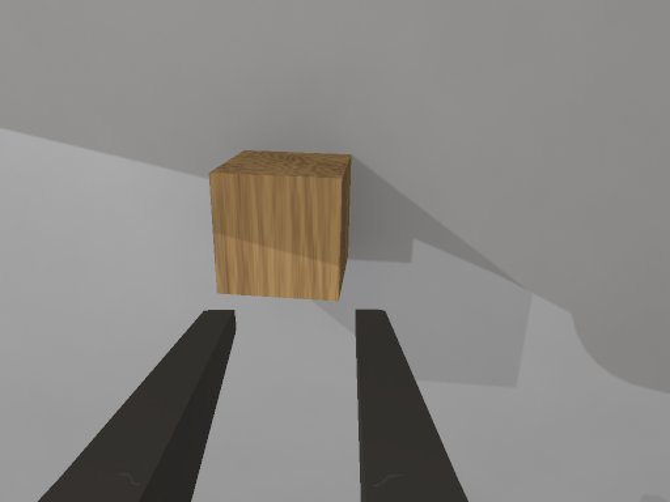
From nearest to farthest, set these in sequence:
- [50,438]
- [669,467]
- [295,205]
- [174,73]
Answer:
[295,205]
[174,73]
[669,467]
[50,438]

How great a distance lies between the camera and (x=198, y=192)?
173mm

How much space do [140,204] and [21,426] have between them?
4.74 inches

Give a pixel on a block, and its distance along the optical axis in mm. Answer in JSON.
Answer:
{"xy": [282, 224], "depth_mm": 137}

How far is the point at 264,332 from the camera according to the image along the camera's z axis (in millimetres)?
190

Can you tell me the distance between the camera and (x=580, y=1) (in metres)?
0.14

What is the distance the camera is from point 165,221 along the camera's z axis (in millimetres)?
178

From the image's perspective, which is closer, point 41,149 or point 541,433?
point 41,149

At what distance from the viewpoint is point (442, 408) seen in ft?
0.64

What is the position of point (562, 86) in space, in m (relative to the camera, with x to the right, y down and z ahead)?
(0.067, -0.048, 0.150)

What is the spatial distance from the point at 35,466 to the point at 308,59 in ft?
0.69

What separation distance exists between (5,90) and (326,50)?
0.11 meters

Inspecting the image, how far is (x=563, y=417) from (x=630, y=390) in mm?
25

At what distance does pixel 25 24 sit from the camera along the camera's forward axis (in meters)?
0.16

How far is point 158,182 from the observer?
0.17 metres

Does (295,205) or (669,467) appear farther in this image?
(669,467)

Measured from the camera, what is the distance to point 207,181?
171 mm

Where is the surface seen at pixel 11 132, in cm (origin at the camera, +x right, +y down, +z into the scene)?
(-10.9, -4.0, 17.2)
